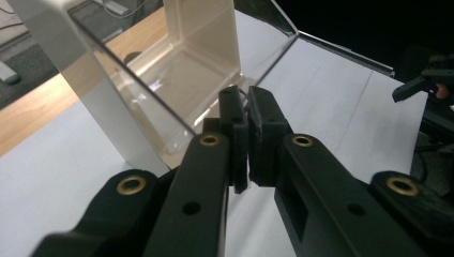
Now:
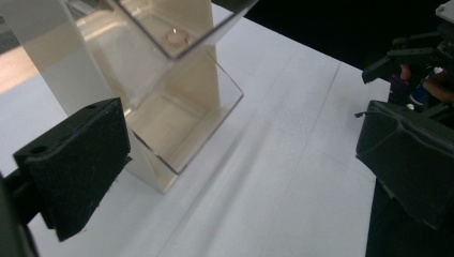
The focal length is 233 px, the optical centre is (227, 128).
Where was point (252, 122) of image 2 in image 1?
hidden
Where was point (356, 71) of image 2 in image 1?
[388, 80]
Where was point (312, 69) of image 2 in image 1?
[340, 80]
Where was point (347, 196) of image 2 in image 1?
hidden
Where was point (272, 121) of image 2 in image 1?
hidden
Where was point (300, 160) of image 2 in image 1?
hidden
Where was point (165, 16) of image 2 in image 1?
[195, 51]
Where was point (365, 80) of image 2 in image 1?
[396, 99]
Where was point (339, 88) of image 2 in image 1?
[369, 101]
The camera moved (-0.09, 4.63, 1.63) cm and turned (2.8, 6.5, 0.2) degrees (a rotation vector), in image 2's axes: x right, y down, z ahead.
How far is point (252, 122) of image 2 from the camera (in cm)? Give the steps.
Match in image 1: hidden, so can't triangulate
Depth ≈ 35.5 cm
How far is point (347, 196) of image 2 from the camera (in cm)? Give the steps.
Match in image 1: hidden, so can't triangulate
Depth ≈ 31.0 cm
